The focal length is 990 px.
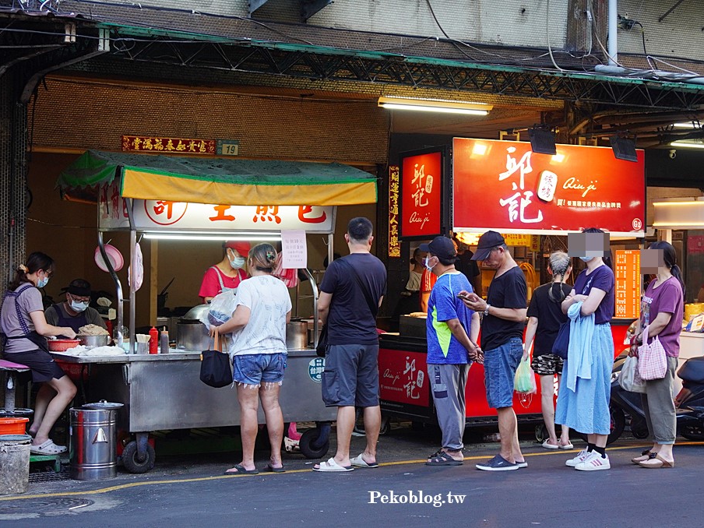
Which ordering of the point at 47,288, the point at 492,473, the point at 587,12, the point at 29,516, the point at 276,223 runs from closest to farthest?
the point at 29,516, the point at 492,473, the point at 276,223, the point at 587,12, the point at 47,288

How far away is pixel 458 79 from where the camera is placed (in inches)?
439

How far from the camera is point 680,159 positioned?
16.9 metres

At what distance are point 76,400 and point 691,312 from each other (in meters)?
7.95

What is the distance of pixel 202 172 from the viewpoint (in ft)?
30.2

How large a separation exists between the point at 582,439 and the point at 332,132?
470 centimetres

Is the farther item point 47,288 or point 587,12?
point 47,288

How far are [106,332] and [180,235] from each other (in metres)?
1.16

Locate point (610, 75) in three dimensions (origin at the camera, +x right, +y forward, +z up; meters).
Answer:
(2.82, 10.77, 2.05)

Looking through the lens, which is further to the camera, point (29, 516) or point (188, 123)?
point (188, 123)

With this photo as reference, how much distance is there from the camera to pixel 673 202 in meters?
13.2

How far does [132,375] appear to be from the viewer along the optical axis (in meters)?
8.54

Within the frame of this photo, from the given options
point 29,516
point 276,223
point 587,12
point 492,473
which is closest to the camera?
point 29,516

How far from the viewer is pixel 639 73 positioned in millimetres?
10923

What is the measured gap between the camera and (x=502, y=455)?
8.44 meters

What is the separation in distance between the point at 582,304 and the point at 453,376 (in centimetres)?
126

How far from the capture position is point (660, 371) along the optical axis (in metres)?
8.34

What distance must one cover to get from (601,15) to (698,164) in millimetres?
5816

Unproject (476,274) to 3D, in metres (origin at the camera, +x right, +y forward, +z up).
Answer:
(1.74, 13.86, -0.15)

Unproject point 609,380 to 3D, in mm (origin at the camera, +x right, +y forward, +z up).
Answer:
(2190, 8414, -991)

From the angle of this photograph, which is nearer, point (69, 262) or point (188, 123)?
point (188, 123)

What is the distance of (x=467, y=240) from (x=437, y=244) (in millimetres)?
4942

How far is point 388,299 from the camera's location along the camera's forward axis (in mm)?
15762
